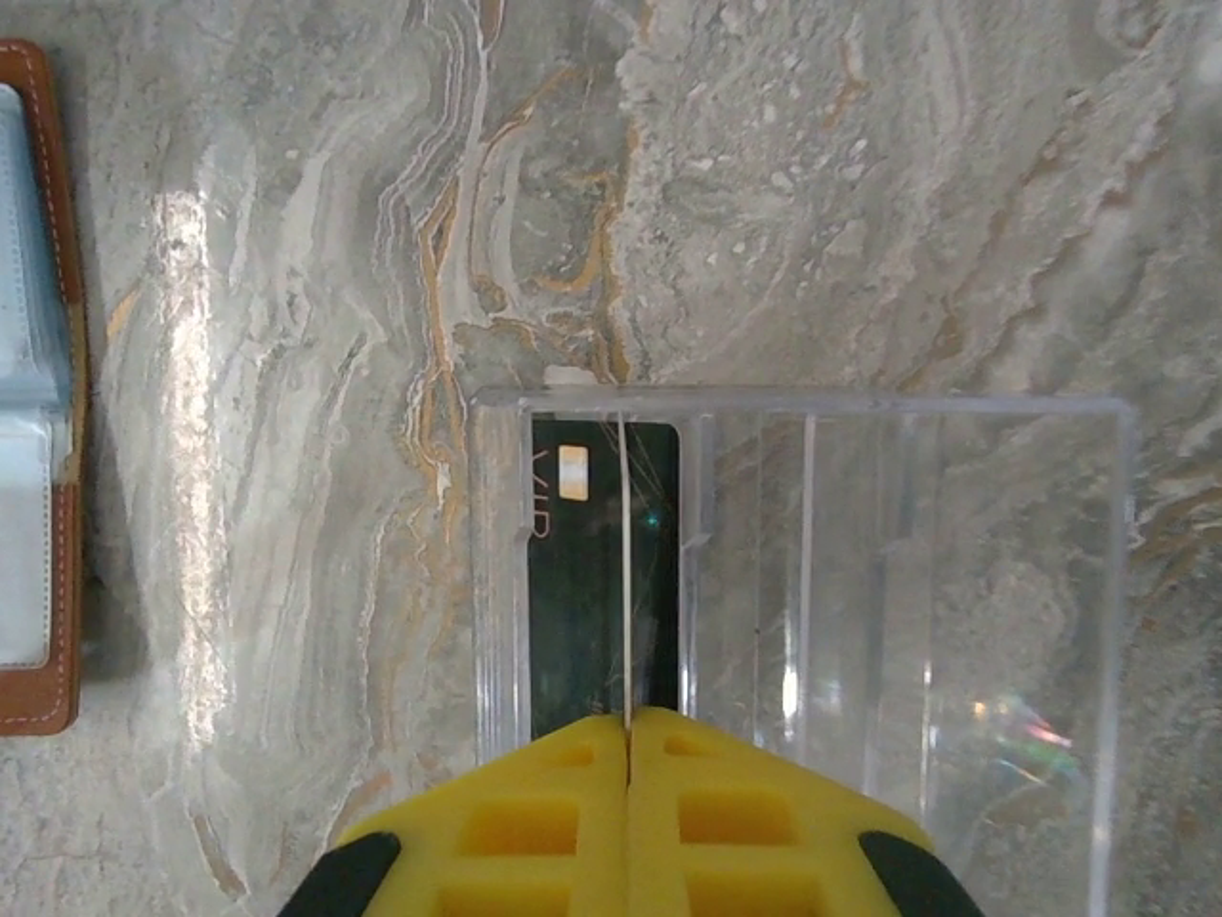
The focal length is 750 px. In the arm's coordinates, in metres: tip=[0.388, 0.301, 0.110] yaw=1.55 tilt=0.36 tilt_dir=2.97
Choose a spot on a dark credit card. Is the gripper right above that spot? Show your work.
Dark credit card: pixel (596, 610)
Spot straight below the gripper: (609, 649)
Error right in the picture ~ -0.002 m
Error up in the picture ~ 0.007 m
Picture right, in the arm's axes = (cos(yaw), sin(yaw)) = (cos(1.55), sin(1.55)) = (0.021, 1.000)
Picture up, in the arm's axes = (-sin(yaw), cos(yaw)) = (-1.000, 0.021)
Move = error right * picture right + error up * picture up = -0.002 * (0.021, 1.000) + 0.007 * (-1.000, 0.021) = (-0.007, -0.002) m
Target = tip + move = (0.388, 0.301) + (-0.007, -0.002) = (0.381, 0.299) m
Distance to move = sqrt((-0.007)**2 + (-0.002)**2) = 0.007 m
Lined up (within 0.02 m)? 0.007 < 0.02, so yes
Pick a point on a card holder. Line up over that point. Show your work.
Card holder: pixel (48, 386)
Spot straight below the gripper: (609, 649)
Error right in the picture ~ -0.125 m
Error up in the picture ~ 0.049 m
Picture right, in the arm's axes = (cos(yaw), sin(yaw)) = (cos(1.55), sin(1.55)) = (0.021, 1.000)
Picture up, in the arm's axes = (-sin(yaw), cos(yaw)) = (-1.000, 0.021)
Move = error right * picture right + error up * picture up = -0.125 * (0.021, 1.000) + 0.049 * (-1.000, 0.021) = (-0.052, -0.124) m
Target = tip + move = (0.388, 0.301) + (-0.052, -0.124) = (0.336, 0.177) m
Distance to move = sqrt((-0.052)**2 + (-0.124)**2) = 0.134 m
Lined up to begin with (within 0.02 m)? 0.134 >= 0.02, so no
